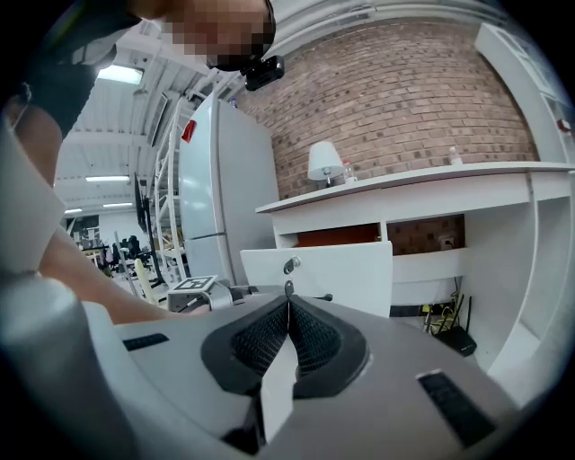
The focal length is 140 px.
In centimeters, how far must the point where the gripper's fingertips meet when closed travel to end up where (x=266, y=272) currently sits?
17.5

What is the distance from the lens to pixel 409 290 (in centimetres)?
55.9

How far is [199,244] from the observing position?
64.7 centimetres

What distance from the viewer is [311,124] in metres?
0.855

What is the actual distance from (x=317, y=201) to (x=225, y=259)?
46.8cm

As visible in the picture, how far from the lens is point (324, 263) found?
0.693ft

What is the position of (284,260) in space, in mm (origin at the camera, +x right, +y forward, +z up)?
(-8, 245, -61)

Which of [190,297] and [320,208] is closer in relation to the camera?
[190,297]

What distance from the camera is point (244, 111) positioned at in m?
1.203

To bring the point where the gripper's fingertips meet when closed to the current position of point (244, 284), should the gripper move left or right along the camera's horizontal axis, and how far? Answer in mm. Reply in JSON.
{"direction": "left", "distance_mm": 210}

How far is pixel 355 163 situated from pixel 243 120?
2.520ft

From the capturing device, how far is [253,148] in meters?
0.801

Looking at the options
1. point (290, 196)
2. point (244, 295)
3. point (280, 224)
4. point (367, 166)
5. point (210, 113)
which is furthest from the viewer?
point (290, 196)

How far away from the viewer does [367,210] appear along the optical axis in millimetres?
290

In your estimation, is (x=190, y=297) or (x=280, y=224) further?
(x=280, y=224)

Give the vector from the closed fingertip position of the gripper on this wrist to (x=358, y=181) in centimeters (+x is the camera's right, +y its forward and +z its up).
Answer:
(14.6, 13.8, 14.4)

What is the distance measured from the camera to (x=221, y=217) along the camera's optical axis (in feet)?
1.880

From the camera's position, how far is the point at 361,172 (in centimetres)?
73.2

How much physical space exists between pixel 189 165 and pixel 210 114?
1.056 feet

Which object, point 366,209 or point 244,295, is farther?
point 366,209

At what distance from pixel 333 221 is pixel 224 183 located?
0.535 m

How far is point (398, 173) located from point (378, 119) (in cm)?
79.7

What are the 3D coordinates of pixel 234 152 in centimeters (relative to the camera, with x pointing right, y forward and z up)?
(-29.5, 66.5, 41.6)

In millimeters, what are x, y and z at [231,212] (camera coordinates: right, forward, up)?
(-275, 623, 74)

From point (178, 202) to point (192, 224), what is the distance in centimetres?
41.1

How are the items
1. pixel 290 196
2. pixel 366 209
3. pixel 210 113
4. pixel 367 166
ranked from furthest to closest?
pixel 290 196 → pixel 367 166 → pixel 210 113 → pixel 366 209

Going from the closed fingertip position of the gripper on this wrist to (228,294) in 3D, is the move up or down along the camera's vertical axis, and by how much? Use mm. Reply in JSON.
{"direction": "down", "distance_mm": 36}
